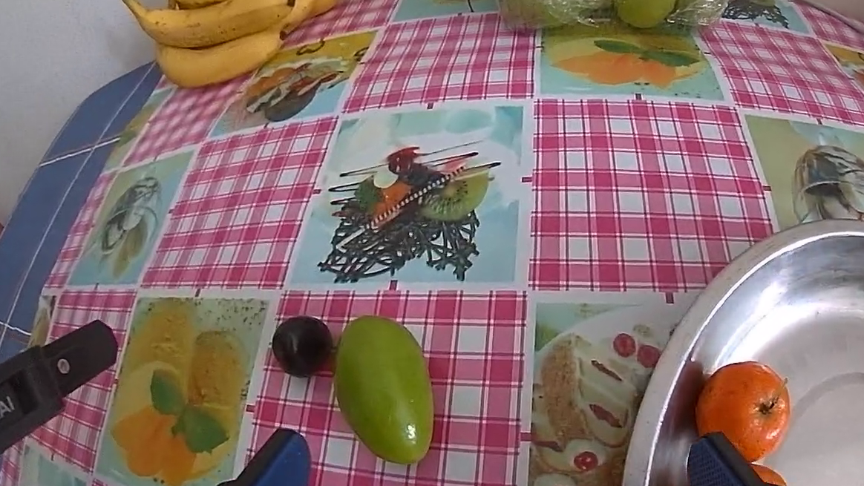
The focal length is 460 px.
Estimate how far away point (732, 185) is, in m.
0.207
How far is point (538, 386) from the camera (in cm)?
17.7
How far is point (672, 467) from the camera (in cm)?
14.3
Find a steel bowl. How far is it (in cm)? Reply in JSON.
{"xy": [827, 303], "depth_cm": 16.7}
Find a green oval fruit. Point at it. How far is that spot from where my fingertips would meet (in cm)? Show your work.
Where the fingertips would meet: at (499, 424), depth ≈ 12.9 cm
Green oval fruit: at (381, 377), depth ≈ 15.3 cm
Forward = object depth - fingertip depth = 15.3 - 12.9 = 2.4 cm
Right of the fingertips ≈ -4.0 cm
Down from the fingertips ≈ -0.9 cm
Distance = √(forward² + right² + down²) = √(2.4² + (-4.0)² + (-0.9)²) = 4.8 cm
